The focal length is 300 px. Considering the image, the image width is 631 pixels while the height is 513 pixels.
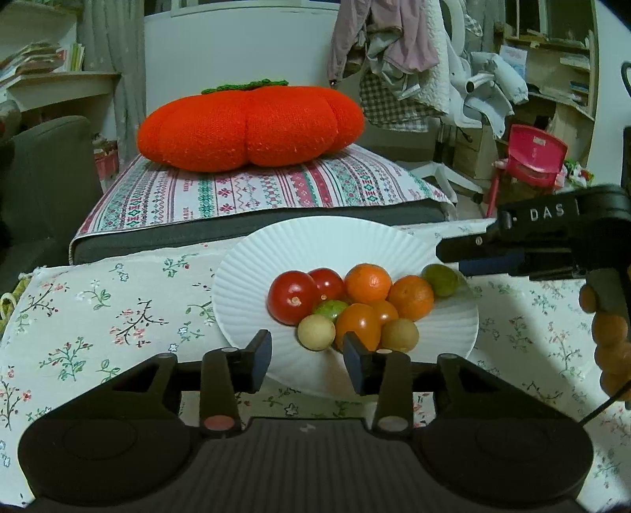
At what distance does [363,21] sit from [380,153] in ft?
3.65

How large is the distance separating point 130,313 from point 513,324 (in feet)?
1.23

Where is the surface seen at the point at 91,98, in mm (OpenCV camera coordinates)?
(-1233, -981, 1126)

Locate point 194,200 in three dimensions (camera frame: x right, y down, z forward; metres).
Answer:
(-0.137, -0.084, 0.334)

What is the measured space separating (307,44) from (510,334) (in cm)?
181.3

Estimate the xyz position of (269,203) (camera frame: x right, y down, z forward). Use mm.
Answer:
(-44, -80, 344)

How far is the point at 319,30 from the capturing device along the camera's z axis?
1324 mm

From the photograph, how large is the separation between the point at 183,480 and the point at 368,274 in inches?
8.33

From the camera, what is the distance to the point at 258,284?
0.24 meters

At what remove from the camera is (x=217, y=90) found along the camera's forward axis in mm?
375

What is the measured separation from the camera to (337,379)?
0.17 meters

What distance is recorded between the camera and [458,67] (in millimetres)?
845

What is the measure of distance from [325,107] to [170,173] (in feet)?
0.79

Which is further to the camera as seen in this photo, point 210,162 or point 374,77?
point 374,77

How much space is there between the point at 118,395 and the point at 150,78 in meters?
1.95

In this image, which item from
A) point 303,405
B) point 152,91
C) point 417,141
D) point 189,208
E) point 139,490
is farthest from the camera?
point 417,141

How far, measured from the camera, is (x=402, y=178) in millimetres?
418

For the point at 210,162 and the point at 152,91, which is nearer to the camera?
the point at 210,162

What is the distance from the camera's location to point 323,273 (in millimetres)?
241

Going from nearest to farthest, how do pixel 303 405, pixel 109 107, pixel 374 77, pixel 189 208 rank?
1. pixel 303 405
2. pixel 189 208
3. pixel 374 77
4. pixel 109 107

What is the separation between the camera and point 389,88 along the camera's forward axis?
2.960 feet

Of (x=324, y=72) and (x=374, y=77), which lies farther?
(x=324, y=72)

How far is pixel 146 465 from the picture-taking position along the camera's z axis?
0.137ft
